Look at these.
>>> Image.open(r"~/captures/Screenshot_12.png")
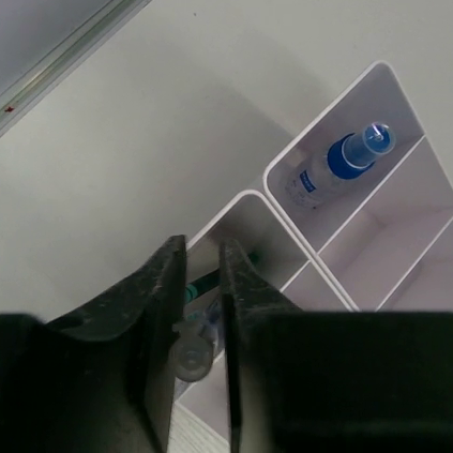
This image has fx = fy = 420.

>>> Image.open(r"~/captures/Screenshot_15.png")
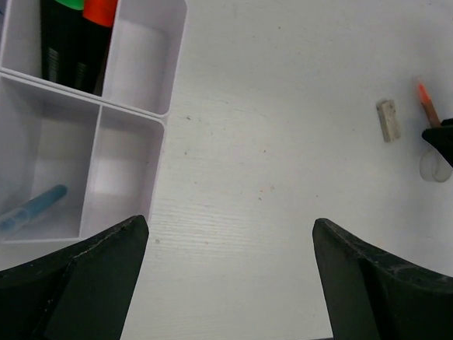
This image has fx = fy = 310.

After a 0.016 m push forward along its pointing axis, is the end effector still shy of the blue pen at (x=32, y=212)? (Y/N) Y
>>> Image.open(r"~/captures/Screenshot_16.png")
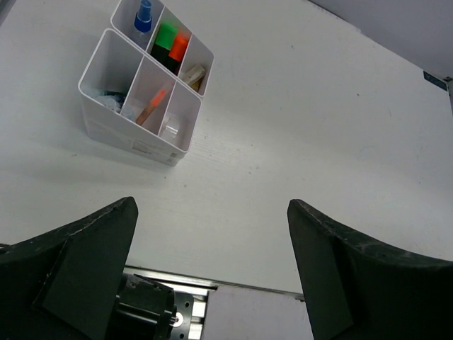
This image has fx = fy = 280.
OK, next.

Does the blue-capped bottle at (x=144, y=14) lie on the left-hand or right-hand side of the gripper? Going by the photo, left.
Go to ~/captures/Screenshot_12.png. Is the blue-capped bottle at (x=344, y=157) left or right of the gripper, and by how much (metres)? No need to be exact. Probably 0.07 m right.
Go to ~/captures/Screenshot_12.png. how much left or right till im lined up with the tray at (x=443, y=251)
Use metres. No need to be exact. That's 0.17 m right.
